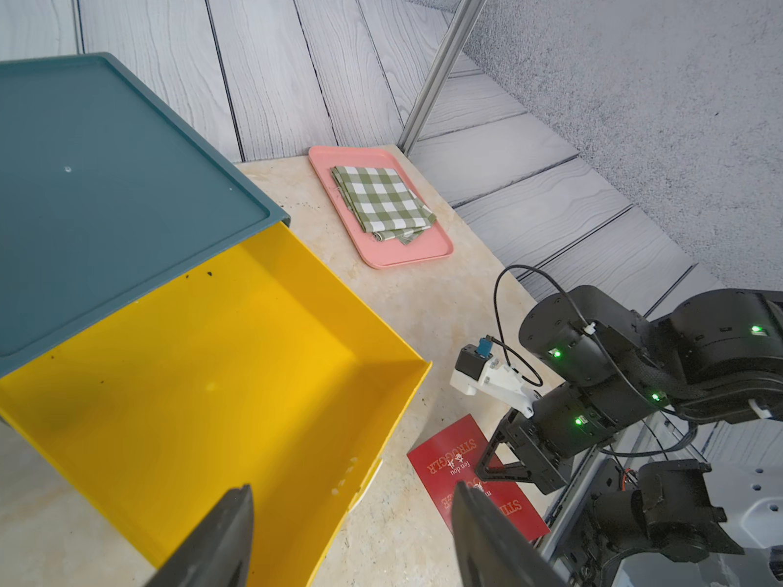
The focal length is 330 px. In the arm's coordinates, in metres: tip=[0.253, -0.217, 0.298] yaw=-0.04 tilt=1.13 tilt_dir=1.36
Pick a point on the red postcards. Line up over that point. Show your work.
Red postcards: pixel (448, 458)
Spot straight below the gripper: (264, 537)
Gap right in the picture ≈ 0.228 m
Gap up in the picture ≈ 0.088 m
Picture right, in the arm's axes = (cos(yaw), sin(yaw)) = (cos(-0.04), sin(-0.04)) = (0.999, -0.040)
Picture up, in the arm's axes = (-sin(yaw), cos(yaw)) = (0.040, 0.999)
Move = gap right · picture right + gap up · picture up = 0.228 · (0.999, -0.040) + 0.088 · (0.040, 0.999) = (0.231, 0.079) m
Target = tip + move = (0.253, -0.217) + (0.231, 0.079) = (0.484, -0.138) m
Length of the move = √(0.231² + 0.079²) = 0.244 m
Lined up before moving (within 0.02 m)? 0.244 ≥ 0.02, so no
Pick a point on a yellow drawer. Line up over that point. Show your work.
Yellow drawer: pixel (193, 381)
Spot straight below the gripper: (264, 537)
Gap right in the picture ≈ -0.065 m
Gap up in the picture ≈ 0.087 m
Picture right, in the arm's axes = (cos(yaw), sin(yaw)) = (cos(-0.04), sin(-0.04)) = (0.999, -0.040)
Picture up, in the arm's axes = (-sin(yaw), cos(yaw)) = (0.040, 0.999)
Move = gap right · picture right + gap up · picture up = -0.065 · (0.999, -0.040) + 0.087 · (0.040, 0.999) = (-0.061, 0.090) m
Target = tip + move = (0.253, -0.217) + (-0.061, 0.090) = (0.192, -0.127) m
Length of the move = √((-0.061)² + 0.090²) = 0.109 m
Lined up before moving (within 0.02 m)? 0.109 ≥ 0.02, so no
